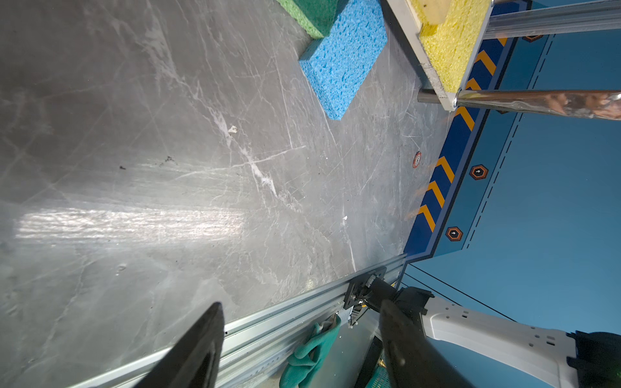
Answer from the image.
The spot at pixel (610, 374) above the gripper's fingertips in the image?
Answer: no
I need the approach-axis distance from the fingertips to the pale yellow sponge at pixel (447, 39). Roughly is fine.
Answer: 0.23 m
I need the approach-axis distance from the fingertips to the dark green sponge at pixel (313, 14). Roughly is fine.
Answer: 0.16 m
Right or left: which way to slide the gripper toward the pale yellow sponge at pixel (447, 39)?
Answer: right
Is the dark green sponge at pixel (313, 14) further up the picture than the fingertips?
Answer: yes
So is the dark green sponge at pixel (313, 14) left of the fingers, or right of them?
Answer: right
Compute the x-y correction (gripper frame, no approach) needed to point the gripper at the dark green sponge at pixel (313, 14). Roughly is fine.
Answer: 0.01 m to the right, 0.13 m up
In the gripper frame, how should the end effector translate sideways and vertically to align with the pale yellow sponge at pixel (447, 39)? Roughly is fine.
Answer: 0.17 m to the right, 0.12 m up
